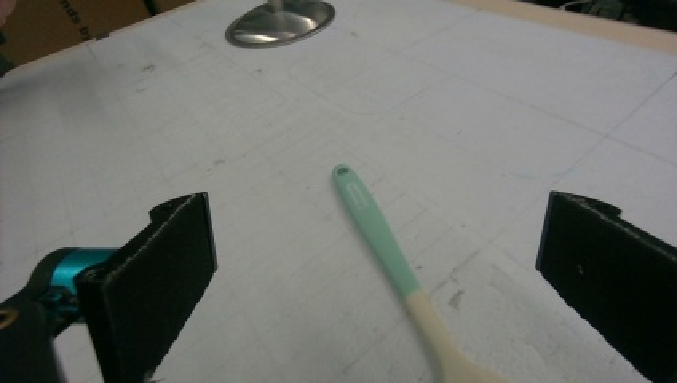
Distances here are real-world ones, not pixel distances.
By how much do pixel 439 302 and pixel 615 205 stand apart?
4.67 inches

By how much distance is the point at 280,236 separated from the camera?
0.213m

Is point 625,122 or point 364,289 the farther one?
point 625,122

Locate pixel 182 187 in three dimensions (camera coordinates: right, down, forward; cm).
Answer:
(-11.5, -0.3, 25.7)

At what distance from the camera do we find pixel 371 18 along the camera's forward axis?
16.76 inches

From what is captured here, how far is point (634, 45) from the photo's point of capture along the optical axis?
0.993 feet

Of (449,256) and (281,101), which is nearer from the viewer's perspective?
(449,256)

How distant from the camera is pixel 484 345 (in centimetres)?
15.4

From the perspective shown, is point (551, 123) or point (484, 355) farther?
point (551, 123)

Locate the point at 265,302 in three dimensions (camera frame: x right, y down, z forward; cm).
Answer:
(-3.8, 5.9, 18.5)

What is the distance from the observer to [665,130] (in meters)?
0.229

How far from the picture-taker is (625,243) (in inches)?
2.64

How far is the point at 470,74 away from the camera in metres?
0.308

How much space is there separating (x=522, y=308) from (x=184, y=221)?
0.157 meters

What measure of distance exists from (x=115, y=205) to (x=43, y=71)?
35.6 centimetres

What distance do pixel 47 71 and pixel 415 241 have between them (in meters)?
0.544

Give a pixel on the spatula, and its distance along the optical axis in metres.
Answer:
[379, 232], 0.204 metres

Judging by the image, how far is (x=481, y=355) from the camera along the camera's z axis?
15.2 centimetres
